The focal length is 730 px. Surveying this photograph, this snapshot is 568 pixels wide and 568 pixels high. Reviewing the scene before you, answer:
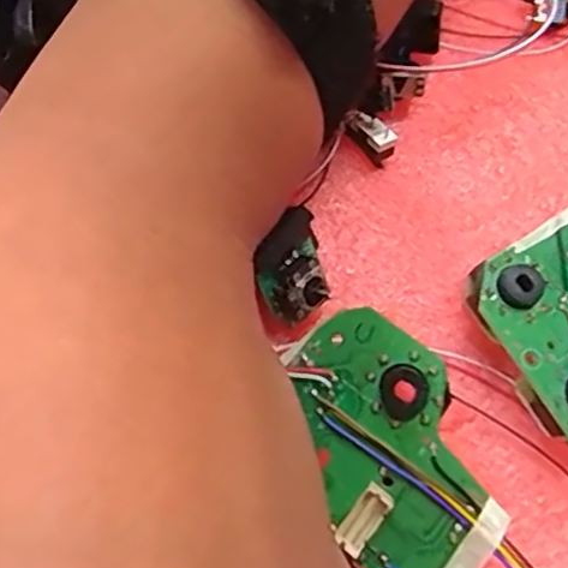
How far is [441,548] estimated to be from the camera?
0.151m

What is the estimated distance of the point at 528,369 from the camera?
0.163 m

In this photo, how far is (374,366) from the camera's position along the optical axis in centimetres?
15.4

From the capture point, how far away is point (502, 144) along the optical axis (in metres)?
0.189

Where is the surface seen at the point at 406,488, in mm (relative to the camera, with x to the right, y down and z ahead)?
(23, 38, 152)

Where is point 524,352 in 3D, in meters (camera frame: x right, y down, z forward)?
(0.049, 0.013, 0.162)

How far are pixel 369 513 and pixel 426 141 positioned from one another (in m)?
0.091

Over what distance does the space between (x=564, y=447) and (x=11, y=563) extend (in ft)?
0.394

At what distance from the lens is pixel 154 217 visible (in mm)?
109

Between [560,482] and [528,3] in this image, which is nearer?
[560,482]

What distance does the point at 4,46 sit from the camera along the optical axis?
145 mm

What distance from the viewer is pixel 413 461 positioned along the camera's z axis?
15.2 centimetres

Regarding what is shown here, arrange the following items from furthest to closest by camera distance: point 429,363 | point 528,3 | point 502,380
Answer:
point 528,3, point 502,380, point 429,363

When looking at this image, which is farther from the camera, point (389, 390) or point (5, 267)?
point (389, 390)

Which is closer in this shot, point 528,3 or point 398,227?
point 398,227

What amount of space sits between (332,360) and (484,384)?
0.127 ft

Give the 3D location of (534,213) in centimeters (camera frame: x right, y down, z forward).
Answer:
(6.1, -1.9, 18.5)

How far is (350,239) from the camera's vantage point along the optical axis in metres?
0.178

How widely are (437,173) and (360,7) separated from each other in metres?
0.060

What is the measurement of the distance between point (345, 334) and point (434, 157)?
0.191 feet

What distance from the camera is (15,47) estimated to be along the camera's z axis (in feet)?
0.475

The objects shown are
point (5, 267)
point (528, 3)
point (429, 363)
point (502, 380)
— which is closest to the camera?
point (5, 267)
